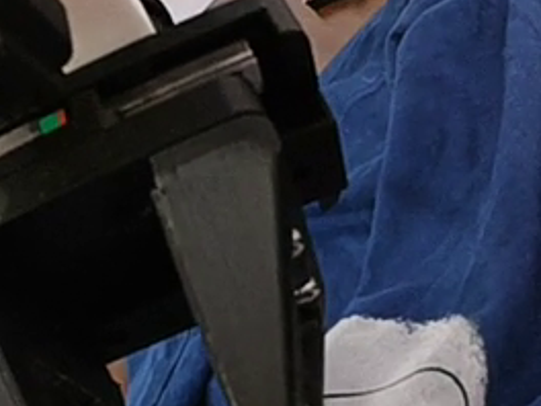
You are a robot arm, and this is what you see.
The offset in depth of the spot at (380,39) relative to the spot at (95,72) is 271 mm.
The depth at the spot at (167,101) is 113 mm.
A string stretched from the spot at (167,101) to the spot at (222,214) would measure 22 mm.
Taking depth into account, the spot at (318,218) and the spot at (197,224) are 230 mm apart.
The estimated depth of the spot at (210,97) from the camera is 112 mm.
Comparing the spot at (197,224) and the spot at (318,218), the smaller distance from the camera belongs to the spot at (197,224).
In camera coordinates, the spot at (222,214) has a depth of 104 mm.
From the spot at (95,72) to the spot at (210,97) it is 23 mm.
